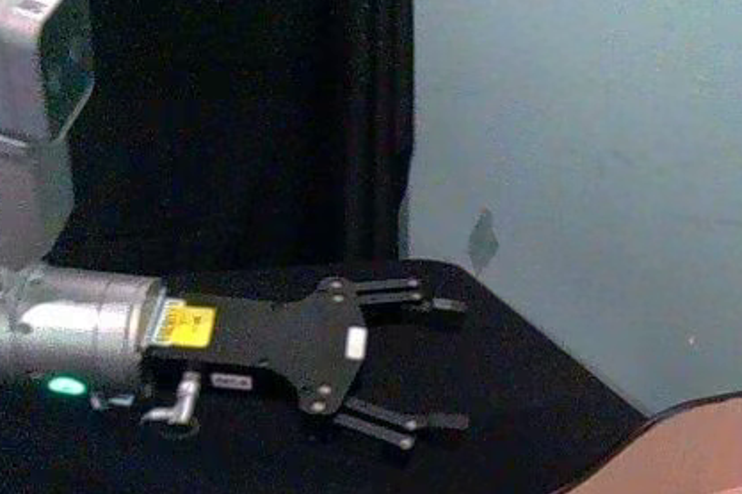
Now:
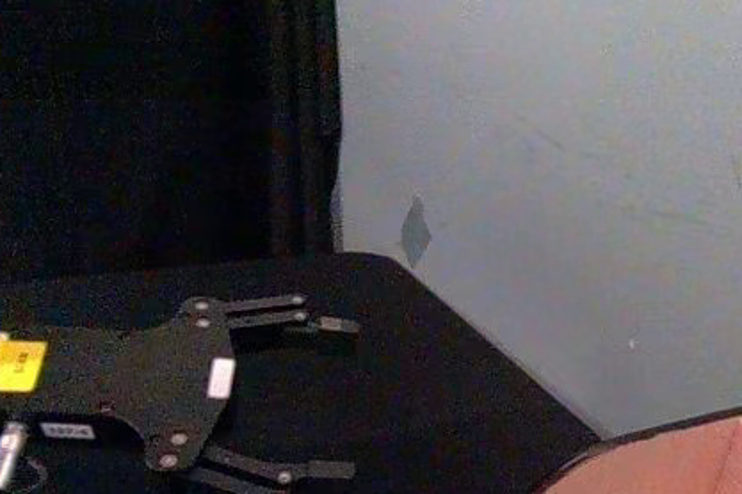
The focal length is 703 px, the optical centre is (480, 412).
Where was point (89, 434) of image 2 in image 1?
[248, 385]
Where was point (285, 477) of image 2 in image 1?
[412, 425]
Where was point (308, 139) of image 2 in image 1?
[382, 154]
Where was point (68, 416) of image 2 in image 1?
[235, 368]
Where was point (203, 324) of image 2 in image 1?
[338, 299]
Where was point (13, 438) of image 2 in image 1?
[190, 384]
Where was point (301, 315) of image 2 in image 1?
[417, 295]
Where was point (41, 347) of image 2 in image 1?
[211, 312]
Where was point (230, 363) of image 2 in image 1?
[362, 331]
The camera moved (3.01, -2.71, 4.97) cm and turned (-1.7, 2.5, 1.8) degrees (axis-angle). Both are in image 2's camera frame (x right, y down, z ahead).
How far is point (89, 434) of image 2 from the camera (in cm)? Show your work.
Same point in image 1: (248, 385)
Lens distortion: small
With the camera's turn undone = (248, 385) rotated by (1.7, -2.5, -1.8) degrees = (212, 371)
Parallax in x = 212 − 89 = 123 px
Pixels from centre = 212 − 480 = -268 px
Depth = (focal length × move right − pixels from centre × move ahead) / parallax = (703 × 3.01 − (-268) × 4.97) / 123 = (2116.03 − (-1331.96)) / 123 = 3447.99 / 123 = 28.0 cm
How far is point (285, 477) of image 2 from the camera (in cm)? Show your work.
Same point in image 1: (412, 425)
Lens distortion: small
With the camera's turn undone = (412, 425) rotated by (1.7, -2.5, -1.8) degrees = (381, 407)
Parallax in x = 381 − 285 = 96 px
Pixels from centre = 381 − 480 = -99 px
Depth = (focal length × move right − pixels from centre × move ahead) / parallax = (703 × 3.01 − (-99) × 4.97) / 96 = (2116.03 − (-492.03)) / 96 = 2608.06 / 96 = 27.2 cm
